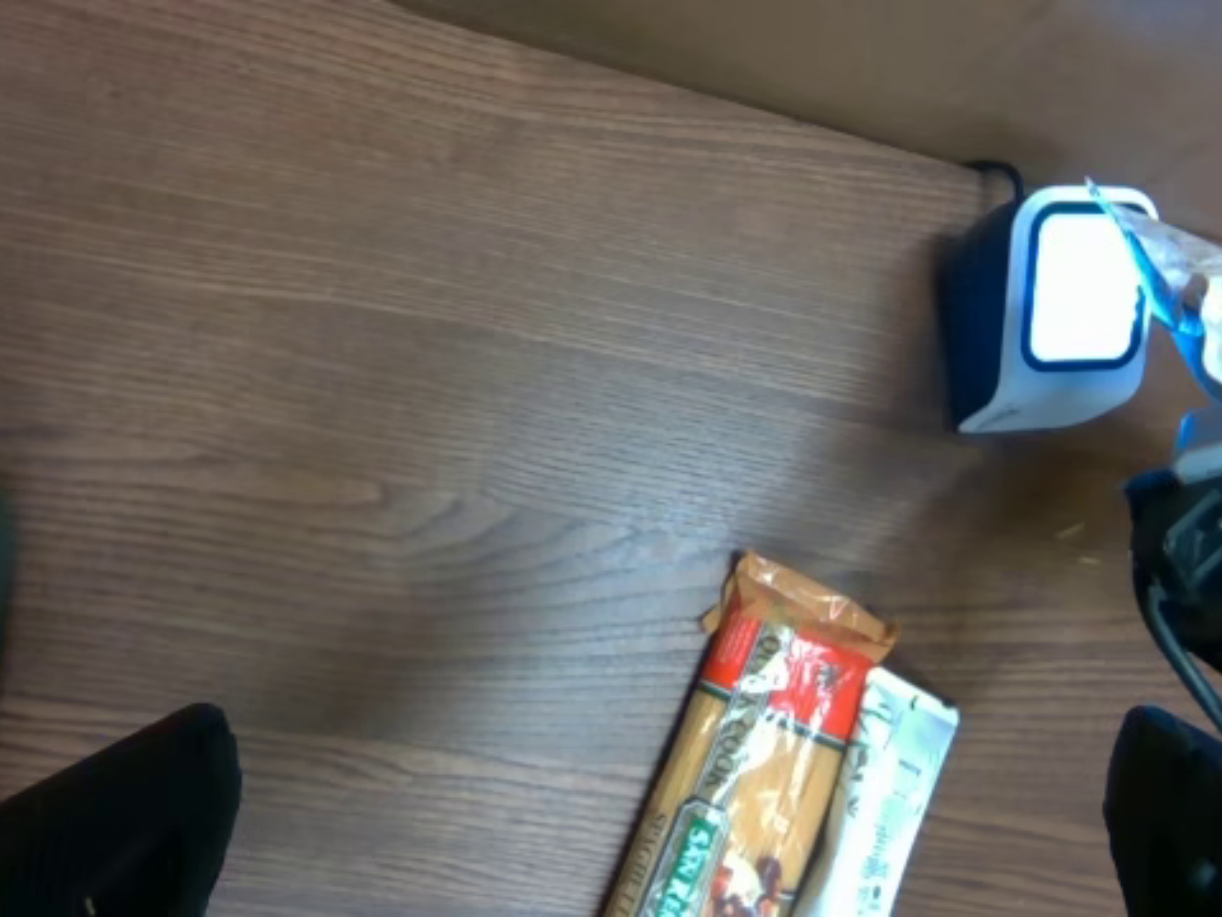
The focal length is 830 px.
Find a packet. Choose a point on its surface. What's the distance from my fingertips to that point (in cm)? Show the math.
Where the fingertips would meet: pixel (653, 755), depth ≈ 9.5 cm
Packet: pixel (726, 829), depth ≈ 39.9 cm
Ahead = object depth − fingertip depth = 39.9 − 9.5 = 30.4 cm
Right of the fingertips ≈ 3.3 cm
Down from the fingertips ≈ 14.4 cm
Total distance = √(ahead² + right² + down²) = √(30.4² + 3.3² + 14.4²) = 33.8 cm
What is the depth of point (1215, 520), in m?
0.245
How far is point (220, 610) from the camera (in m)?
0.395
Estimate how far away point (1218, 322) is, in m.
0.321
